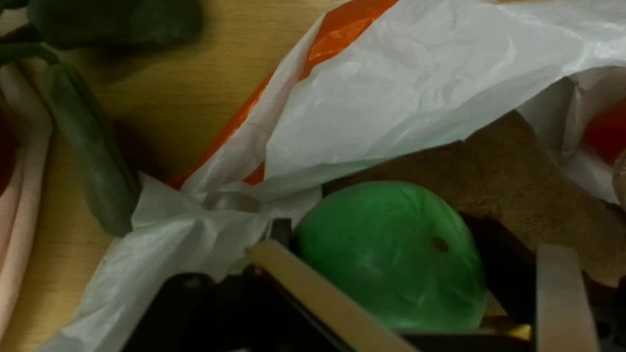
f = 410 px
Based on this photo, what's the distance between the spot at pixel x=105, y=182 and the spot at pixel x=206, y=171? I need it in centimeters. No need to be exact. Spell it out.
Four centimetres.

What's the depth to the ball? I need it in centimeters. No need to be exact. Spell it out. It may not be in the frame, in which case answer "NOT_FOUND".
Thirteen centimetres.

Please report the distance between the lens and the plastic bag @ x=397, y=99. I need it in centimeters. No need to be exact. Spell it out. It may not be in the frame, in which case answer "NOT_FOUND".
Sixteen centimetres.

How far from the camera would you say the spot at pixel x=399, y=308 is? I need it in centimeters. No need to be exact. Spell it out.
Twelve centimetres.

